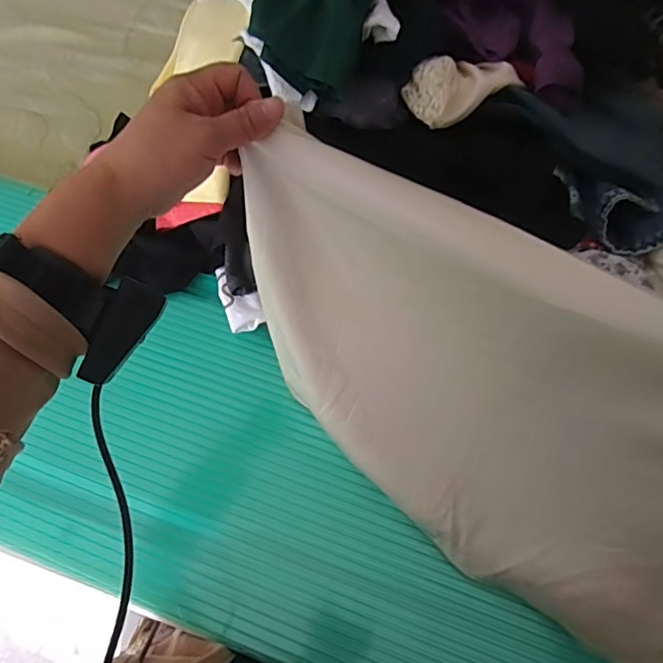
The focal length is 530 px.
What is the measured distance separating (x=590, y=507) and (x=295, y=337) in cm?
27.2

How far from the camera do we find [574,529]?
1.422 ft

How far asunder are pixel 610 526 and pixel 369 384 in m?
0.217

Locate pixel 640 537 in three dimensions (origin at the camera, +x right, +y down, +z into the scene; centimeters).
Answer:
(23.4, 15.7, 40.4)

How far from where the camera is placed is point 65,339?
1.028 feet

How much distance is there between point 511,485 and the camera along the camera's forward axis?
44.7 cm

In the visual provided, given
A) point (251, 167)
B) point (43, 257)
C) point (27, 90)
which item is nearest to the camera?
point (43, 257)

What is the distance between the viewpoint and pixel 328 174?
1.191 ft

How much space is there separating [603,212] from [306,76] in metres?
0.305

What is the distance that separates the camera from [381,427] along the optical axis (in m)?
0.471

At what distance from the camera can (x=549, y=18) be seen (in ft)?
1.770

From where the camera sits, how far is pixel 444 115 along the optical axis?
1.620 ft

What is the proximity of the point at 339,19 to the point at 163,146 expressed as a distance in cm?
26.3

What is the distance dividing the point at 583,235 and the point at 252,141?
0.354 meters

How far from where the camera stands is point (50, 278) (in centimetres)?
30.1

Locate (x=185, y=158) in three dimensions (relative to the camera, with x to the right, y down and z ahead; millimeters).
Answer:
(-89, -104, 320)

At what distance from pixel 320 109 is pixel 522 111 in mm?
188

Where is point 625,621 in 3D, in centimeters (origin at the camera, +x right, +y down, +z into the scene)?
(23.7, 23.5, 42.7)

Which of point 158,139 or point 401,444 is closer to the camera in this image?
point 158,139

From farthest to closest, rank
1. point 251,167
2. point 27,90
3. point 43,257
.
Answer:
1. point 27,90
2. point 251,167
3. point 43,257

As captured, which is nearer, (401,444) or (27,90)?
(401,444)

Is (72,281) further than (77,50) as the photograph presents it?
No

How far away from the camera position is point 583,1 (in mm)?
624
